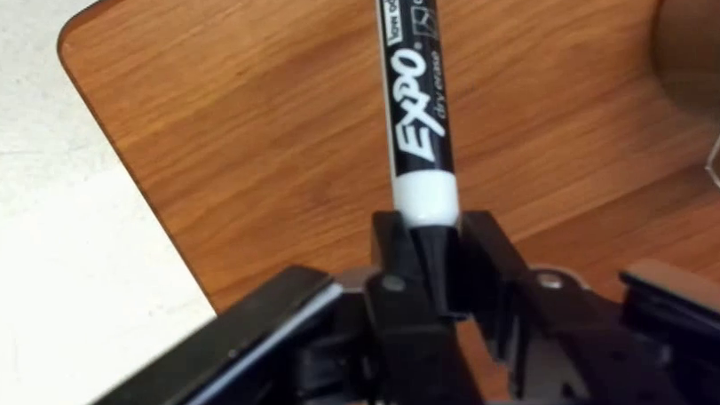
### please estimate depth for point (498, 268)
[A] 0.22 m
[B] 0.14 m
B

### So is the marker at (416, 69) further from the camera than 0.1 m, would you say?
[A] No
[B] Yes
B

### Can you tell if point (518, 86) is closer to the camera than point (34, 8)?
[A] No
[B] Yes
B

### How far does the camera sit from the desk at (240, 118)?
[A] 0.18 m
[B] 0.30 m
B

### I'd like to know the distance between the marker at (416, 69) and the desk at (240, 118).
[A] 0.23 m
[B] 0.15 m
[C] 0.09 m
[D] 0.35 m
B

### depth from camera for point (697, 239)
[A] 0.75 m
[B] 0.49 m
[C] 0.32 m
C

